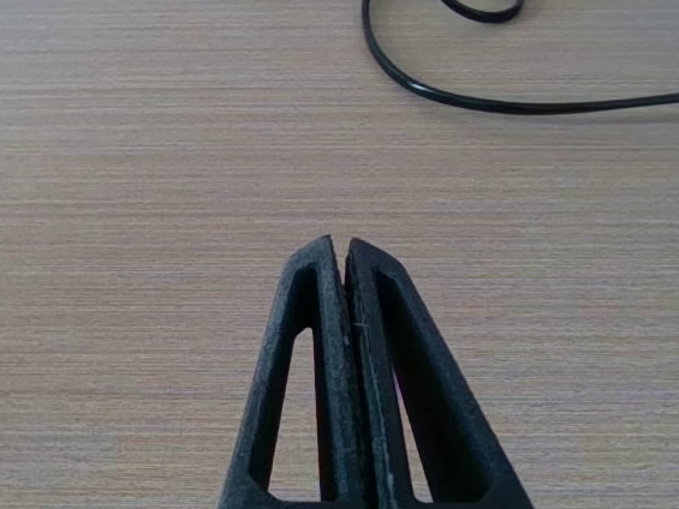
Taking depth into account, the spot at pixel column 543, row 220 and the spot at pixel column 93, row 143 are seventeen centimetres apart.
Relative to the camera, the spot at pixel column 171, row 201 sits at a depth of twenty-eight centimetres.
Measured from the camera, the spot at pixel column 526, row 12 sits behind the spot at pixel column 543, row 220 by nine centimetres.
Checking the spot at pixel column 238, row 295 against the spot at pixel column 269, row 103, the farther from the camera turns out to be the spot at pixel column 269, row 103.
